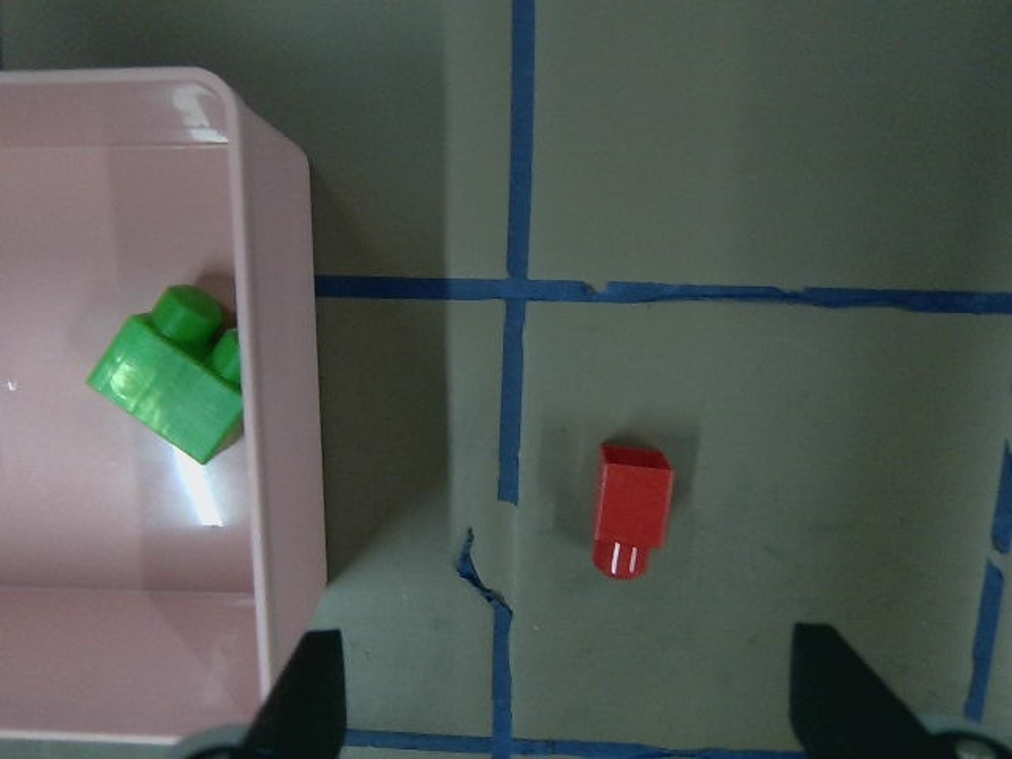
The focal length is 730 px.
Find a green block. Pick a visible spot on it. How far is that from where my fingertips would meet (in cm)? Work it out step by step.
Where the fingertips would meet: pixel (565, 649), depth: about 16.0 cm
Green block: pixel (166, 372), depth: about 31.3 cm
Forward = object depth - fingertip depth = 31.3 - 16.0 = 15.3 cm
Right of the fingertips: about -16.0 cm
Down from the fingertips: about -6.1 cm
Total distance = sqrt(forward^2 + right^2 + down^2) = sqrt(15.3^2 + (-16.0)^2 + (-6.1)^2) = 23.0 cm
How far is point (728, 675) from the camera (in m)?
0.369
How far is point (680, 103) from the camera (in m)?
0.319
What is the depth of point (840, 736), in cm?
12.3
